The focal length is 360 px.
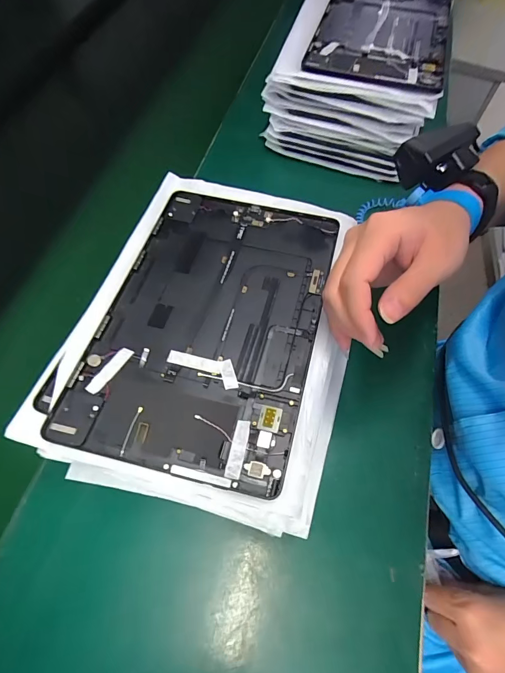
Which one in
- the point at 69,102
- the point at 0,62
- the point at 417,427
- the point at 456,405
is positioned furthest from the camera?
the point at 69,102

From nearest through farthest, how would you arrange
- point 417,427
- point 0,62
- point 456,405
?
1. point 456,405
2. point 417,427
3. point 0,62

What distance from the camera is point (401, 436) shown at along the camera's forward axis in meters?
0.333

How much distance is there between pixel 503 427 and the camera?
0.820 ft

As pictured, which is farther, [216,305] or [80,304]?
[80,304]

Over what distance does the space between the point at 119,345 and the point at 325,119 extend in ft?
1.313

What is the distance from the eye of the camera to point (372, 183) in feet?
1.663

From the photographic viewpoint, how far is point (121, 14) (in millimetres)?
887

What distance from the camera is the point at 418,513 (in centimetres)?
30.1

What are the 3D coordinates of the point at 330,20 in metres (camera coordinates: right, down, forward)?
(0.111, -0.438, 0.518)

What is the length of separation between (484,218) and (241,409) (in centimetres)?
24.1

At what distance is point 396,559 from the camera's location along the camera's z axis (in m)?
0.281

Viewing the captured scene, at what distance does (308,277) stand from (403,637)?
0.969 ft

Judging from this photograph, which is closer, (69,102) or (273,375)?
(273,375)

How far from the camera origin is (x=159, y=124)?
1324 mm

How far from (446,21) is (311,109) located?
24.2 cm

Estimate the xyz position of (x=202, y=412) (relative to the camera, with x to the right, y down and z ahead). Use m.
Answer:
(-0.035, 0.055, 0.255)

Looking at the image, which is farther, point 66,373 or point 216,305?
point 216,305

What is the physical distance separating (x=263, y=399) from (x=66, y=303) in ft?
0.867

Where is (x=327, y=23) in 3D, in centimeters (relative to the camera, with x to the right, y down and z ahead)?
(10.5, -43.1, 51.4)

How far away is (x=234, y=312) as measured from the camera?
11.72 inches

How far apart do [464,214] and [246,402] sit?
21.0 cm

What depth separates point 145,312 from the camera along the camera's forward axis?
30.2 centimetres
